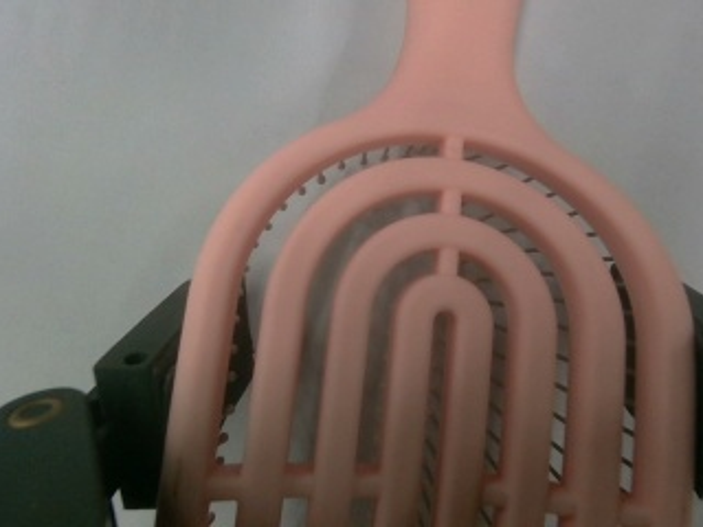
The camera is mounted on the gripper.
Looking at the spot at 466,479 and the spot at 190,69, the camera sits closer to the spot at 466,479.
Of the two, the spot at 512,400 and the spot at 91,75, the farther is the spot at 91,75.
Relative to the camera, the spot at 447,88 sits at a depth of 7.4 centimetres.
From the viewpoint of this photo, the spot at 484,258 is 6.7 centimetres away.
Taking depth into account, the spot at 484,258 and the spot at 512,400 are 2.0 centimetres apart.
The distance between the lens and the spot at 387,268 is 6.7 centimetres.
